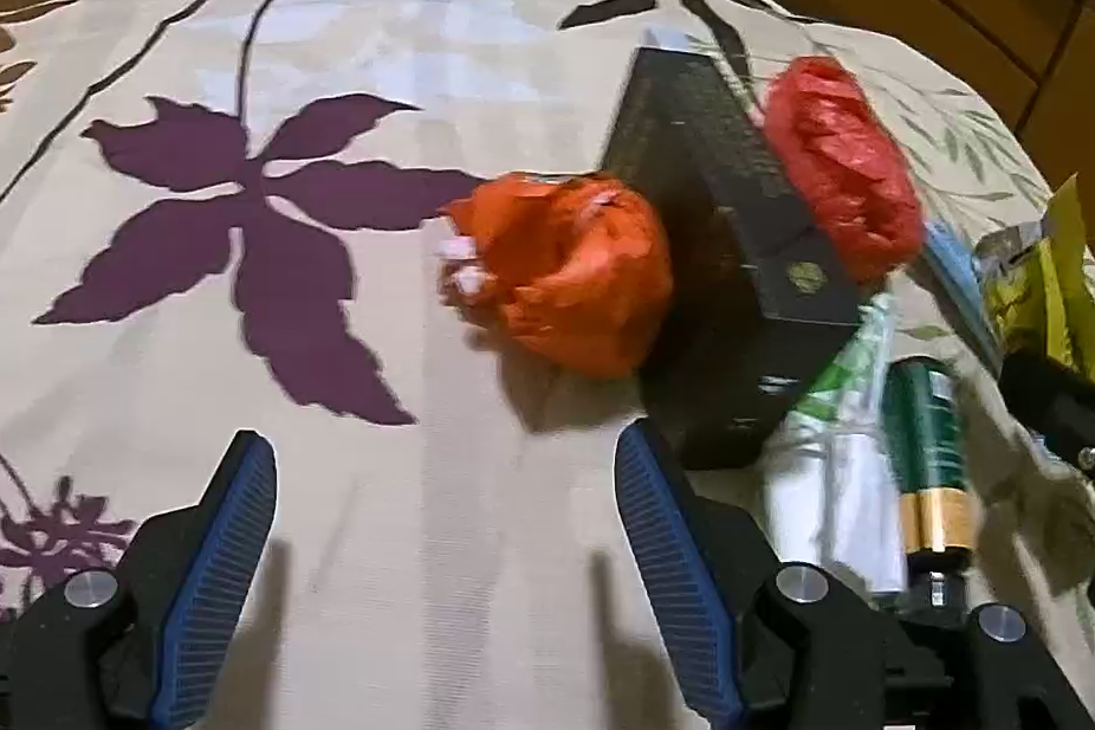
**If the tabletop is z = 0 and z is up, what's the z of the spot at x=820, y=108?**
40 mm.

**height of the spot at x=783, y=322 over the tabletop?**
52 mm.

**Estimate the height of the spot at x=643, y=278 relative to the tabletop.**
34 mm.

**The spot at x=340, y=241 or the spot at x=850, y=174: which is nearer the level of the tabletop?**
The spot at x=340, y=241.

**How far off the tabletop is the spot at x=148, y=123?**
0 mm.

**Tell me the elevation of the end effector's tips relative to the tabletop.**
20 mm.

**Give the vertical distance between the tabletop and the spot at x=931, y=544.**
19 mm.

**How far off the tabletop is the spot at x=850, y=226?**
24 mm.

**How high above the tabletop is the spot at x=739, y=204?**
53 mm.

